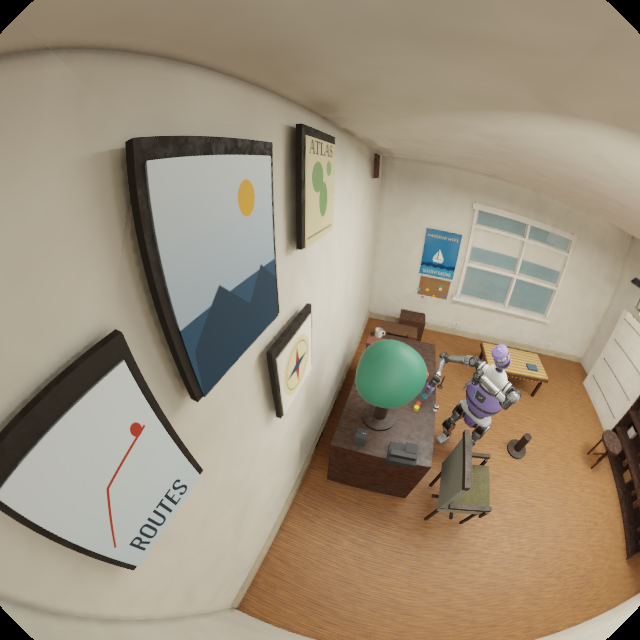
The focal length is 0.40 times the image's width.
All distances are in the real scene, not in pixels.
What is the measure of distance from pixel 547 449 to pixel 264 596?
377.2 centimetres

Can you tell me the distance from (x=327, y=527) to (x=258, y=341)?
6.722 ft

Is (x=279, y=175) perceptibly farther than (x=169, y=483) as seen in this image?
Yes

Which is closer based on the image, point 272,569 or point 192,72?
point 192,72

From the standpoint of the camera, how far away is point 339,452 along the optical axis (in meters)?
1.949

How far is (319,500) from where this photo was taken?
213.5 cm

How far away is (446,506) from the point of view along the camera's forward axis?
60.88 inches

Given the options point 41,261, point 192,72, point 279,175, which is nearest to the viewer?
point 41,261

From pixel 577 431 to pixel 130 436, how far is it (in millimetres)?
5060

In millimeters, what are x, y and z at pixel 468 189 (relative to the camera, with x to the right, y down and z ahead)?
(2335, -2052, 3244)

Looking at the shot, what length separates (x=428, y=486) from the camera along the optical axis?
2.192 m

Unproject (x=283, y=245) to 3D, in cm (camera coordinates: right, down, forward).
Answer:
(-16.5, -33.6, 112.8)

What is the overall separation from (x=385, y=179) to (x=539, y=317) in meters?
3.768

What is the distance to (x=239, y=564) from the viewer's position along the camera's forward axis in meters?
1.198

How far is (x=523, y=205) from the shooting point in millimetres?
2973

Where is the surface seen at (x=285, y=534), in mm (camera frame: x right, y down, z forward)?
(-320, 1992, 1810)

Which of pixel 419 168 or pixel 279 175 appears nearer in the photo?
pixel 279 175

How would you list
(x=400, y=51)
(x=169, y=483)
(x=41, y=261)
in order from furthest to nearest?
(x=169, y=483) → (x=400, y=51) → (x=41, y=261)

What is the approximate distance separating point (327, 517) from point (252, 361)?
1.973m

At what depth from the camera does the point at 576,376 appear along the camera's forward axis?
329.6 cm

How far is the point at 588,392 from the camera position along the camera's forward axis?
2875 mm

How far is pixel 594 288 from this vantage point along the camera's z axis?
2918 millimetres

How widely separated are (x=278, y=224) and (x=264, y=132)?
397 mm
